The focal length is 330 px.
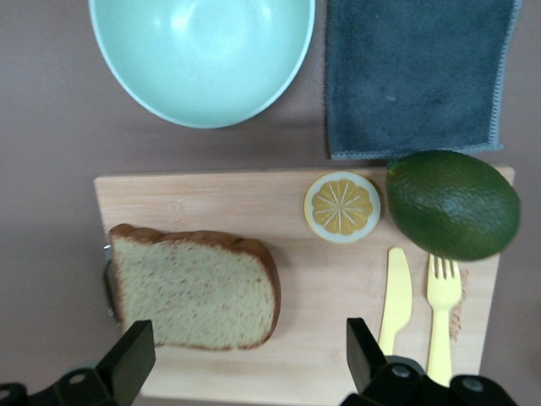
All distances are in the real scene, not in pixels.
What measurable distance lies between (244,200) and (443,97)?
16.5cm

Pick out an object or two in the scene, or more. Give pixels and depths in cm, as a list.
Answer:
- pale yellow knife (396, 298): 27.5 cm

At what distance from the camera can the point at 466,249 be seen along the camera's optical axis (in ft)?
0.652

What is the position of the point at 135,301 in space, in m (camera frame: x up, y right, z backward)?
(-0.086, -0.121, -0.289)

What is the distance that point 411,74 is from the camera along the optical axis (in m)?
0.228

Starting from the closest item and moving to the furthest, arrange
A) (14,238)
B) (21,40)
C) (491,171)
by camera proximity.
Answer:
(491,171) < (21,40) < (14,238)

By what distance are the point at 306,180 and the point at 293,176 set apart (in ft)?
0.034

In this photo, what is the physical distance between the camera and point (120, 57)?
209 mm

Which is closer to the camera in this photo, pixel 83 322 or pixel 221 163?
pixel 221 163

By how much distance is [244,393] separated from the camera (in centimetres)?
33.0

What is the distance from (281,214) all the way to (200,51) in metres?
0.136

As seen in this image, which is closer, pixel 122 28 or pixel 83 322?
pixel 122 28

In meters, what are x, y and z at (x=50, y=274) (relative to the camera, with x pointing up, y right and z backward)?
(-0.069, -0.219, -0.320)

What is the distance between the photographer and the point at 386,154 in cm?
24.7

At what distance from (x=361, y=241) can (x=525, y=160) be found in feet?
0.437

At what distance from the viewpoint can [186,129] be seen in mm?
263

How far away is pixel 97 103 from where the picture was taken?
263 millimetres

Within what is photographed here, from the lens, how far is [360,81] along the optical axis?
0.233 m
